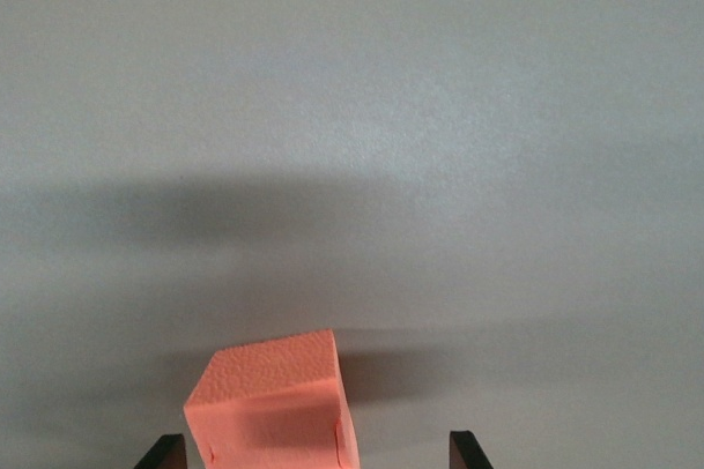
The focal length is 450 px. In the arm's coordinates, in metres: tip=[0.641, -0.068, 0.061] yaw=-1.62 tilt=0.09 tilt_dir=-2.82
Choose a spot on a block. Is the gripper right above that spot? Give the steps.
Block: pixel (279, 433)
Spot straight below the gripper: (319, 431)
Error right in the picture ~ -0.015 m
Error up in the picture ~ 0.000 m
Picture right, in the arm's axes = (cos(yaw), sin(yaw)) = (cos(-1.62), sin(-1.62)) = (-0.049, -0.999)
Picture up, in the arm's axes = (-sin(yaw), cos(yaw)) = (0.999, -0.049)
Move = error right * picture right + error up * picture up = -0.015 * (-0.049, -0.999) + 0.000 * (0.999, -0.049) = (0.001, 0.015) m
Goal = tip + move = (0.641, -0.068) + (0.001, 0.015) = (0.642, -0.053) m
Distance to move = sqrt(0.001**2 + 0.015**2) = 0.015 m
Lined up (within 0.02 m)? 0.015 < 0.02, so yes
